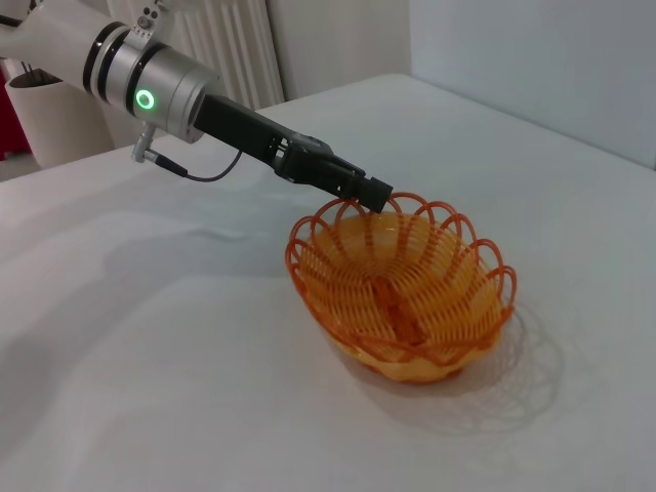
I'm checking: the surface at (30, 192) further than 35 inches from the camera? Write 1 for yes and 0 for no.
0
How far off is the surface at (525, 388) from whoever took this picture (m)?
Roughly 0.341 metres
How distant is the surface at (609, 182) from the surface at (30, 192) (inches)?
Roughly 22.9 inches
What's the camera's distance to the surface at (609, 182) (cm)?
Roughly 52.2 centimetres
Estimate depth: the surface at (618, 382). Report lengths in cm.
Roughly 33.6 centimetres
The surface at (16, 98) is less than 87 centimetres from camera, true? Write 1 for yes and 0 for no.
0
